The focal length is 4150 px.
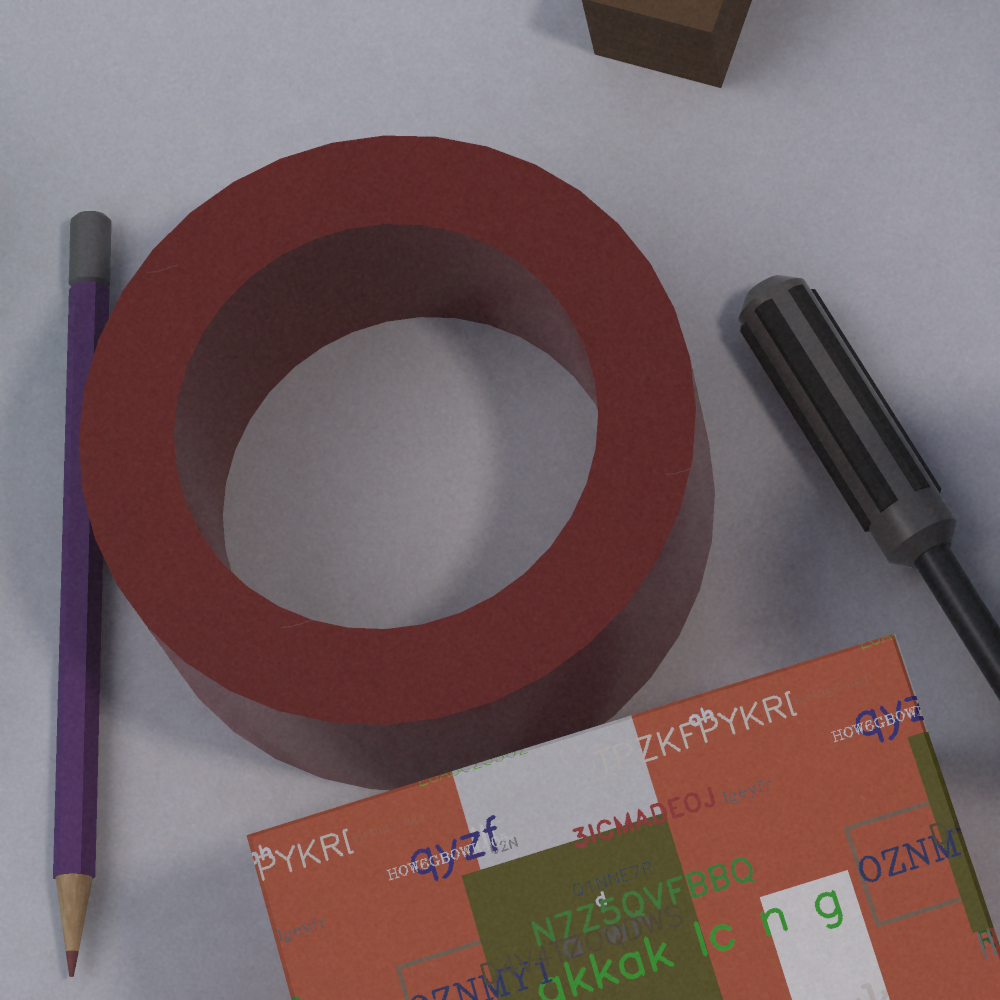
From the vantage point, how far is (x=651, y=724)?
685mm

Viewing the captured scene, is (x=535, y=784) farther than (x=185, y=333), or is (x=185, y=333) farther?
(x=185, y=333)

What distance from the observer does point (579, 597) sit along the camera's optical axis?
72.1 centimetres

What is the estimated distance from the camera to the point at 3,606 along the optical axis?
78.5cm

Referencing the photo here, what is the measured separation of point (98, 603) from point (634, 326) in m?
0.119

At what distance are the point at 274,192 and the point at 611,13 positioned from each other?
0.078m

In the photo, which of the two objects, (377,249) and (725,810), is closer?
(725,810)

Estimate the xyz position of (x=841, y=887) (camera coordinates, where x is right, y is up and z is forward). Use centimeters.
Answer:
(5.5, -6.3, 67.3)

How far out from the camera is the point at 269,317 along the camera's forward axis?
76.7cm

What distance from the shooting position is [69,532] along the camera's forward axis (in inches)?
30.70

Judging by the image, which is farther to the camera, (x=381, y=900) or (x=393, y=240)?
(x=393, y=240)

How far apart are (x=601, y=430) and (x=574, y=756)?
0.234 feet

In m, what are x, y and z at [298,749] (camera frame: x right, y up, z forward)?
(-0.036, -0.045, 0.749)

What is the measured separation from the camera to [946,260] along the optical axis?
0.784 m

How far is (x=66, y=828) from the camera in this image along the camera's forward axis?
2.500 feet

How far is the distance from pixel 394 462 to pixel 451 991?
5.52 inches

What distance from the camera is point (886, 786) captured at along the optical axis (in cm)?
67.7
